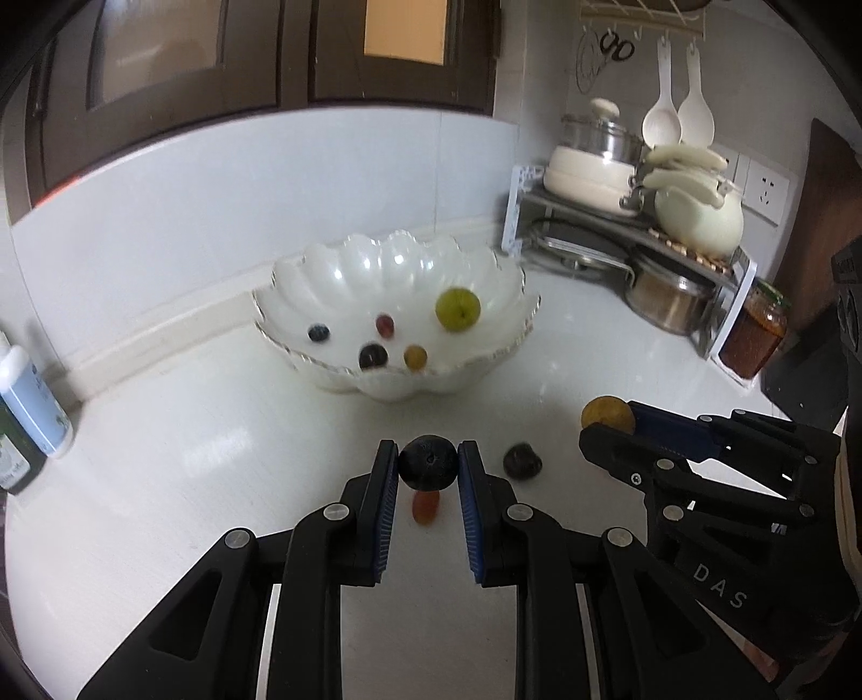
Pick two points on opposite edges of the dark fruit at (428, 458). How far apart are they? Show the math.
Actual size ~ 2.2 cm
Edge pixels: (428, 434), (428, 492)
Size in the image = 492 - 434 = 58 px
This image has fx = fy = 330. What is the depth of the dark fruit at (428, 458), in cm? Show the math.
Depth = focal length * actual size / size in the image = 330 * 2.2 / 58 = 12.5 cm
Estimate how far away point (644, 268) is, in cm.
39.4
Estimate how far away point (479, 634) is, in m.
0.147
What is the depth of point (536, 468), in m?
0.225
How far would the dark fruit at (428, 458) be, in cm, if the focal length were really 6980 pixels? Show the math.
Depth = focal length * actual size / size in the image = 6980 * 2.2 / 58 = 264.8 cm
